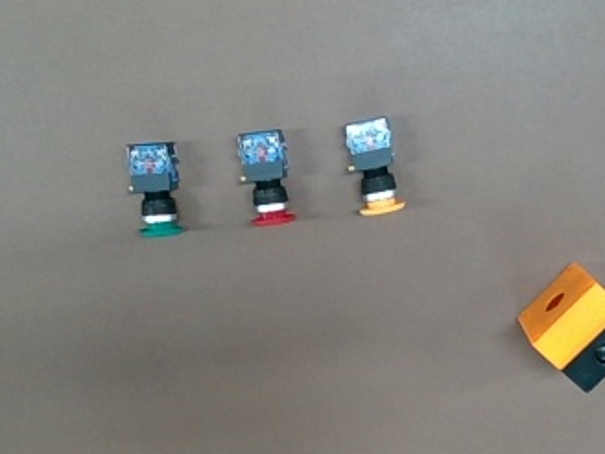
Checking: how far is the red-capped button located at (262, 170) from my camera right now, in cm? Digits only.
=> 60.3
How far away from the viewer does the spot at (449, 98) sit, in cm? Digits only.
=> 60.1
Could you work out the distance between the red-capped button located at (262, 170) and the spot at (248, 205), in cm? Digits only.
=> 4.9
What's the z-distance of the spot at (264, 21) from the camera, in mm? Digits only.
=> 608
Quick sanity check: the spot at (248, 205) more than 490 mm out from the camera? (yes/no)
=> Yes
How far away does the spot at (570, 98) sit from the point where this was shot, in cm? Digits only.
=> 58.9
